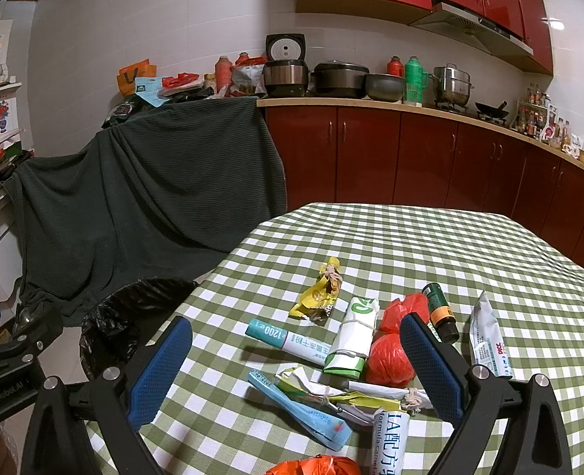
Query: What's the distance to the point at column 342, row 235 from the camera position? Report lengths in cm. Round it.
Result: 37 cm
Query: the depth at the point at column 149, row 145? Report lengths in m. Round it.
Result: 1.17 m
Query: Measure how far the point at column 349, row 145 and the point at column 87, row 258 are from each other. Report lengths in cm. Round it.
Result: 152 cm
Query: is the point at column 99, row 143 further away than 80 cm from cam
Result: Yes
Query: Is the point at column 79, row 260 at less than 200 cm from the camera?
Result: Yes
